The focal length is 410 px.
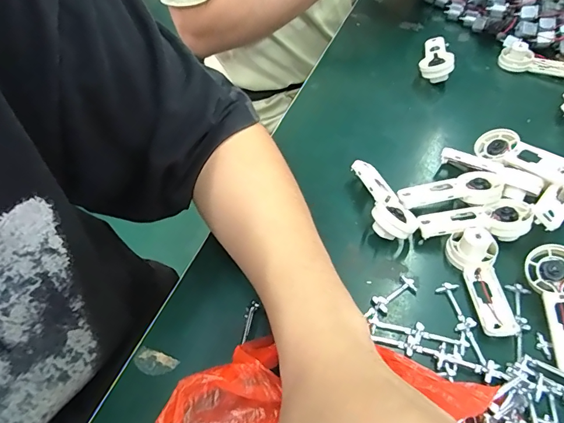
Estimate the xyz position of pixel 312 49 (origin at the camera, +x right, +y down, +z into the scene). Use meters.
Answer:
(0.051, -0.267, 0.681)

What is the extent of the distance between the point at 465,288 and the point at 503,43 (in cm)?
39.0

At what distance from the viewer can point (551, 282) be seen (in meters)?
0.305

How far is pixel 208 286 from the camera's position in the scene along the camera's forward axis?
336 mm

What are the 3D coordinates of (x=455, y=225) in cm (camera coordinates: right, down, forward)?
(14.7, 1.2, 34.1)

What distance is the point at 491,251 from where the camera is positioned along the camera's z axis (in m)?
0.335

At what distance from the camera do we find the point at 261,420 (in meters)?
0.226

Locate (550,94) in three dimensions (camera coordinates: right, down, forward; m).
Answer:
(0.340, -0.148, 0.504)

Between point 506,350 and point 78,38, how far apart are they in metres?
0.345

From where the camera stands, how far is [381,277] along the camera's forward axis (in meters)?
0.335

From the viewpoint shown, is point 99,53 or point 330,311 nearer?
point 330,311

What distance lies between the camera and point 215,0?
54.3 centimetres

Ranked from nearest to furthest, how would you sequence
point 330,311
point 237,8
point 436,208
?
point 330,311 < point 436,208 < point 237,8

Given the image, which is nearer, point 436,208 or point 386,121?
point 436,208

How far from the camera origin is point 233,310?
0.326 meters

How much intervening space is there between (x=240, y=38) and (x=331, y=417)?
1.774ft

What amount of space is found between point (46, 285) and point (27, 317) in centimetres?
2.5

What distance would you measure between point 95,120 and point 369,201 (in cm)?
23.7

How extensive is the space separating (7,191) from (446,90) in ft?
1.527

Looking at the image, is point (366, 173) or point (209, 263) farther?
point (366, 173)

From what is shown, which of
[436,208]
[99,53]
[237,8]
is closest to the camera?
[99,53]

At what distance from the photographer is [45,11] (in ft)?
0.712

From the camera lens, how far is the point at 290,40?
2.178 feet
